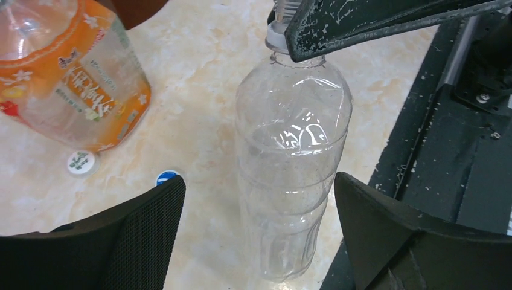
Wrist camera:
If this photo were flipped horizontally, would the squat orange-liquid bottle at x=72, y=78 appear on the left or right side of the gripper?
right
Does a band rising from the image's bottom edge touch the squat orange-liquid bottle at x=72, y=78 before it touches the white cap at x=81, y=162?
no
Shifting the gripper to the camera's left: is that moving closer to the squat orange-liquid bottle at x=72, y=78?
yes
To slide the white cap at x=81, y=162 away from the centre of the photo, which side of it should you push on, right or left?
right
